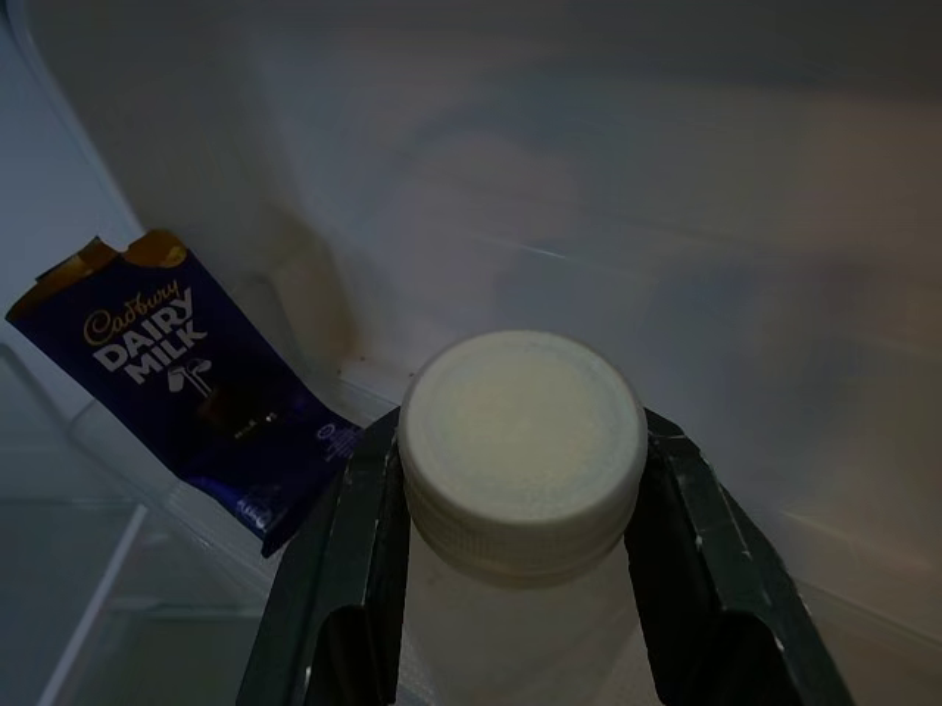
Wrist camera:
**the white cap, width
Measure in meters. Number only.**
0.033

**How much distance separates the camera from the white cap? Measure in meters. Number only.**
0.083

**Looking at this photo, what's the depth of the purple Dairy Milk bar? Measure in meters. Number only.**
0.159

